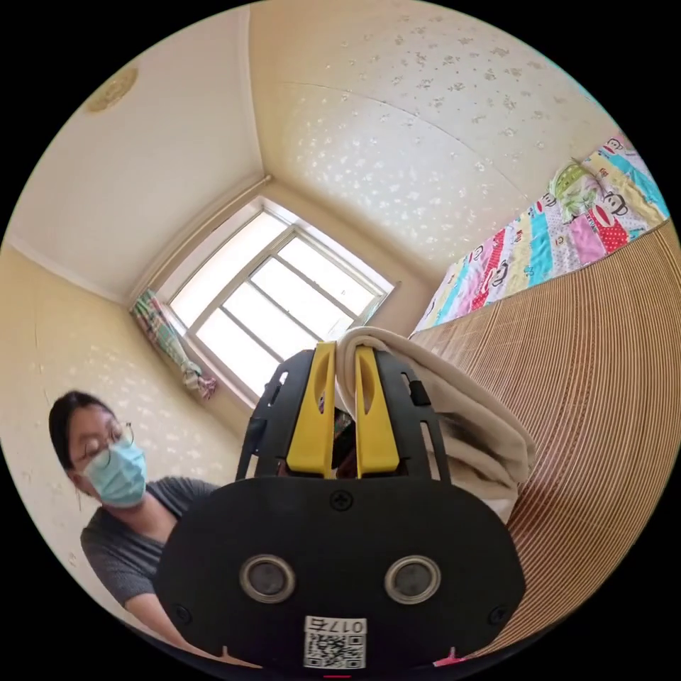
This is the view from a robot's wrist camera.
(1) distance from camera to the point at (164, 292)?
Solution: It's 1.76 metres away.
(2) distance from camera to the point at (283, 216)?
Solution: It's 2.15 metres away.
(3) distance from camera to the point at (238, 297)?
Solution: It's 2.05 metres away.
(4) distance from camera to the point at (196, 430)?
Solution: It's 1.29 metres away.
(5) distance from camera to the point at (276, 277)?
Solution: It's 2.13 metres away.
(6) distance from camera to the point at (247, 396)?
Solution: It's 1.89 metres away.
